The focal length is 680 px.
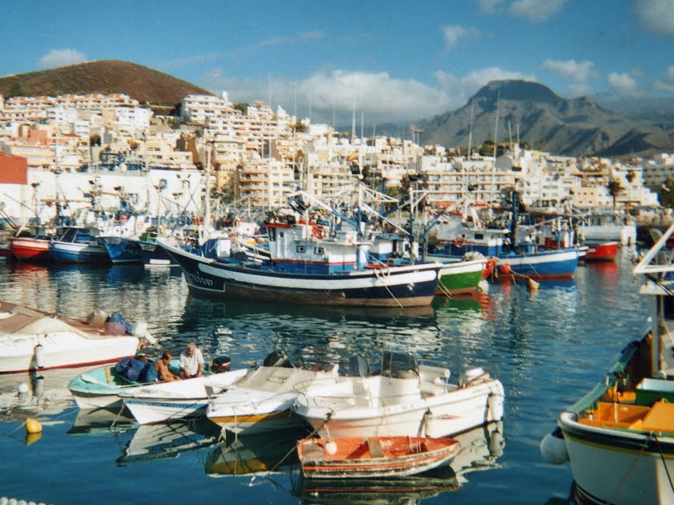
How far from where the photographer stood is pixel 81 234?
2175 inches

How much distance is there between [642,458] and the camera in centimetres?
859

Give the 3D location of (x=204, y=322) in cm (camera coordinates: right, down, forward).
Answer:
(-531, 282, 2737)

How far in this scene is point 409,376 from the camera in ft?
43.4

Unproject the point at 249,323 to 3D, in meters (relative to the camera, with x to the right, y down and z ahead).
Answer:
(-3.49, 2.84, 27.21)

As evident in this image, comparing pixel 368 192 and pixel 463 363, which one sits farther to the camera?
pixel 368 192

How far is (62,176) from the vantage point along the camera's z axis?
76.8 m

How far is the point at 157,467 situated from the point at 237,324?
584 inches

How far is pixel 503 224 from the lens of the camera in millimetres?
61732

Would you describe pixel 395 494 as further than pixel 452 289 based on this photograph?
No

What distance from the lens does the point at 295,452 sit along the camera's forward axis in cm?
1268

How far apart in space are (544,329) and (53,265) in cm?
3835

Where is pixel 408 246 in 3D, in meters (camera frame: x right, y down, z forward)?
(4.58, -0.41, 43.71)

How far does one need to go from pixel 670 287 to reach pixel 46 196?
73.8 m

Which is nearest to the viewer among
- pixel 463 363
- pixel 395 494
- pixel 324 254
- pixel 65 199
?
pixel 395 494

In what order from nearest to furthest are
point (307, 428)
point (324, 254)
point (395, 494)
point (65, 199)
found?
point (395, 494)
point (307, 428)
point (324, 254)
point (65, 199)

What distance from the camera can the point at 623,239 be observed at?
75.3 metres

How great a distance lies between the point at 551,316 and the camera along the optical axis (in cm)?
2964

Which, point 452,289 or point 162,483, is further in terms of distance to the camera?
point 452,289

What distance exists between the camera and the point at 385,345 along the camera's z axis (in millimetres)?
23361

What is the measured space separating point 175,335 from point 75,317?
5.79 meters

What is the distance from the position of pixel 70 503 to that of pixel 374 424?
5.15m

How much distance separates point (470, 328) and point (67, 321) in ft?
48.3
